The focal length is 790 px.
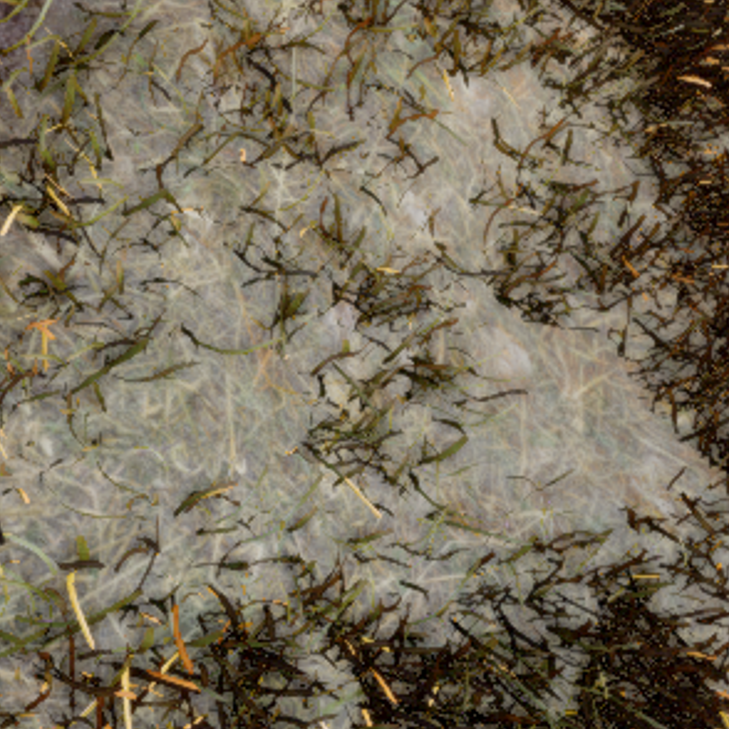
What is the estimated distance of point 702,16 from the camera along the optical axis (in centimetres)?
608

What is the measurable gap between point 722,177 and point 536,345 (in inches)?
101

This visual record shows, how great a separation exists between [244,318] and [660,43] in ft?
13.1

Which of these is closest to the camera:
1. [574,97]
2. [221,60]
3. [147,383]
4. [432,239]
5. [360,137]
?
[147,383]

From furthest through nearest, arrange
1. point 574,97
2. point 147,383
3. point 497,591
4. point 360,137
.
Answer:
point 574,97
point 360,137
point 497,591
point 147,383

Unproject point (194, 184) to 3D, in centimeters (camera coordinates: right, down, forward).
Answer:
(-79, -82, 357)

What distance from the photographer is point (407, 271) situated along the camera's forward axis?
4376mm

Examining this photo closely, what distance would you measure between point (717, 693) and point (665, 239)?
9.41ft

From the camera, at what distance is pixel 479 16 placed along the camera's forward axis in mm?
4720

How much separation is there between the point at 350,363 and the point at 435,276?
2.78ft

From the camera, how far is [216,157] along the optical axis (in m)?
3.67

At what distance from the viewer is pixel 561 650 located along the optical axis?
4367 millimetres

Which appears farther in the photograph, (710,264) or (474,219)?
(710,264)

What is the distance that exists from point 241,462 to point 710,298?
13.7 ft

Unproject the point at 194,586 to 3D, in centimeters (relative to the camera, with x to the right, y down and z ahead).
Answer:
(-68, 87, 308)

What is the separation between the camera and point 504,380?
175 inches

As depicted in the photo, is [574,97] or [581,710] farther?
[574,97]

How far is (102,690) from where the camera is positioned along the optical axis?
2.50m

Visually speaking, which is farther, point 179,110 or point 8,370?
point 179,110

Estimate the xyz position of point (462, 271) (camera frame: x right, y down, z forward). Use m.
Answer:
(0.52, -0.51, 4.40)

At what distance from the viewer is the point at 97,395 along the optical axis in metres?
3.00

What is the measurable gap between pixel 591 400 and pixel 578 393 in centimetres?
10

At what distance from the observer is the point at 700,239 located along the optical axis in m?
6.32
